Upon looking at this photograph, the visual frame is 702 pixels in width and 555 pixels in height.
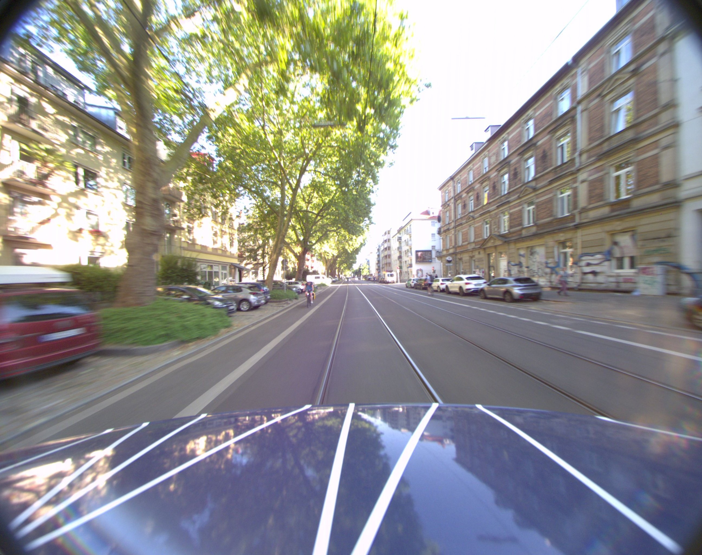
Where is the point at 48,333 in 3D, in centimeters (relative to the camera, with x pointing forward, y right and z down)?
(416, -513, 89)

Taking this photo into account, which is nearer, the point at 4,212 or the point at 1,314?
the point at 1,314

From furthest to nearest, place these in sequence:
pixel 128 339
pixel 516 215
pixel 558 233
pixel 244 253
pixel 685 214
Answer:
pixel 244 253
pixel 516 215
pixel 558 233
pixel 685 214
pixel 128 339

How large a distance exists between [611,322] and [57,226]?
26030 mm

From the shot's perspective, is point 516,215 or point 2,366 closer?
point 2,366

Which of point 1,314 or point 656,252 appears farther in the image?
point 656,252

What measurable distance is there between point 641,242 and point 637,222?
3.34 feet

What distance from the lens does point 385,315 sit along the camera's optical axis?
34.6 ft

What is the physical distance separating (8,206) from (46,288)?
14.4 metres

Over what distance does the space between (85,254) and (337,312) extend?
1750 cm

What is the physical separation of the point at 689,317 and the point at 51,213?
2762 cm

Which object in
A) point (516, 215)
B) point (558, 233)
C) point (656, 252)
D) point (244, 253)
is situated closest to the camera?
point (656, 252)

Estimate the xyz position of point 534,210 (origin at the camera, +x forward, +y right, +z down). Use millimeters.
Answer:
(20765, 15365, -5887)

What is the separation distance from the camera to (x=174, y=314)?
7.49m

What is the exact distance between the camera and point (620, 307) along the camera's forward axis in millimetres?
10200

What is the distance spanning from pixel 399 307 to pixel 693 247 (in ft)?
42.2

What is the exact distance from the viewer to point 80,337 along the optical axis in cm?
464

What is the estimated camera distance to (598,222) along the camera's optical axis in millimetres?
14470

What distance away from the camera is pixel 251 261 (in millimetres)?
51853

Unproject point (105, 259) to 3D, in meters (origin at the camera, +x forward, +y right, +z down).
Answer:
(17.28, -17.31, -1.48)

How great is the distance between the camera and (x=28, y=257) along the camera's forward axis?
43.3 feet

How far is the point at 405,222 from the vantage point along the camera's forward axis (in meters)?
67.0

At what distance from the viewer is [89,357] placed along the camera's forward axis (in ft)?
15.6
